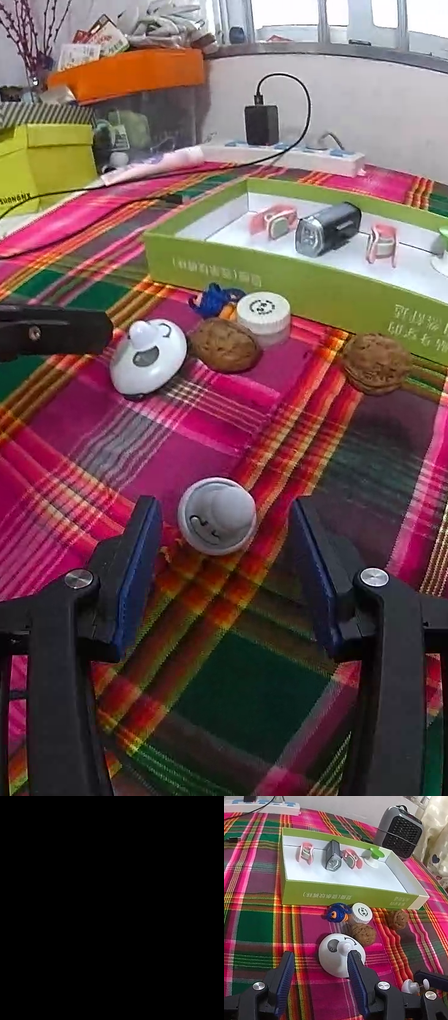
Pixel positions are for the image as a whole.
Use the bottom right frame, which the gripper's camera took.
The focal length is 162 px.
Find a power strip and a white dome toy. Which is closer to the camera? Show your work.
Power strip: pixel (289, 810), depth ≈ 37.9 cm
White dome toy: pixel (340, 954), depth ≈ 13.9 cm
Compare the depths: 13.9 < 37.9
Closer: white dome toy
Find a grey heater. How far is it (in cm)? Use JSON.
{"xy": [399, 836], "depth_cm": 32.5}
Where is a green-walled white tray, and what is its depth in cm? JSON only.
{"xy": [347, 893], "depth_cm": 18.2}
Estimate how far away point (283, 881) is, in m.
0.17
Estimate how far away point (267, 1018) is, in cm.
6.4
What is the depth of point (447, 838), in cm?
55.3
